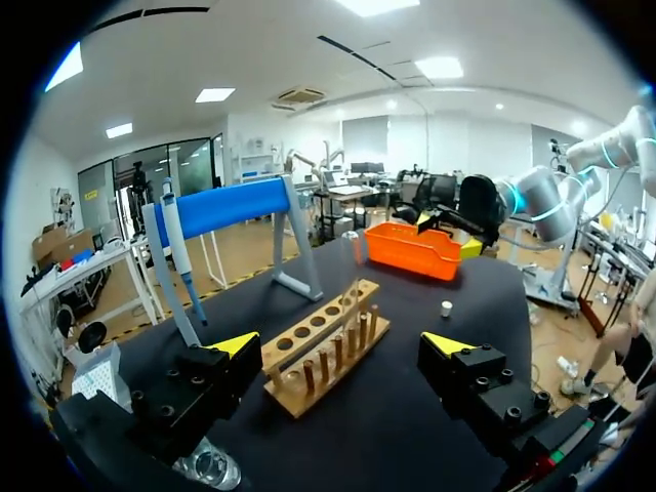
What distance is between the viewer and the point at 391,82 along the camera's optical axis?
2.79m

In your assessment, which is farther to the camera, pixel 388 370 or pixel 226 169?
pixel 226 169

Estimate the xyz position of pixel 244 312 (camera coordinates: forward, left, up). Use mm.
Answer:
(440, 210, -123)

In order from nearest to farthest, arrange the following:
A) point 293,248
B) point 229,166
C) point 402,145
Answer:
point 293,248, point 229,166, point 402,145

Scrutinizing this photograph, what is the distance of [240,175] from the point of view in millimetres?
4026

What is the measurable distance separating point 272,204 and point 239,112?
197.17 inches

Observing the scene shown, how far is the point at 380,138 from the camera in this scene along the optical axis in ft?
17.14

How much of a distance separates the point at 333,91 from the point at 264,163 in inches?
89.23

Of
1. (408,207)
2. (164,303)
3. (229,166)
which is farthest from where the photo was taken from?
(229,166)

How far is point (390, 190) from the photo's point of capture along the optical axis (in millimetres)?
2573

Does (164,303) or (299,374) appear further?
(164,303)

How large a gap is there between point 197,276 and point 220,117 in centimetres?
386.2

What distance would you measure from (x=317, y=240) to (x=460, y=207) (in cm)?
279.7

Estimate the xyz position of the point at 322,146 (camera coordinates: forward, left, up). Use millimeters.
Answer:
(5703, 488, 3197)

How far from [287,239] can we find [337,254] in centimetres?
266.9

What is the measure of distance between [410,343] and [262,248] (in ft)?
9.36

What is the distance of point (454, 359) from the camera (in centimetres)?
7.3

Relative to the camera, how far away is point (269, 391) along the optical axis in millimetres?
251

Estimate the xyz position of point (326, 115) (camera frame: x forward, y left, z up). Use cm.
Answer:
(484.0, 33.6, 371.2)

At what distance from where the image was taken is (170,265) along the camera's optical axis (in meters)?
2.47

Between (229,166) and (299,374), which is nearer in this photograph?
(299,374)

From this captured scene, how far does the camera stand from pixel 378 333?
361 millimetres

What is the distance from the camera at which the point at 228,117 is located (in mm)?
3579
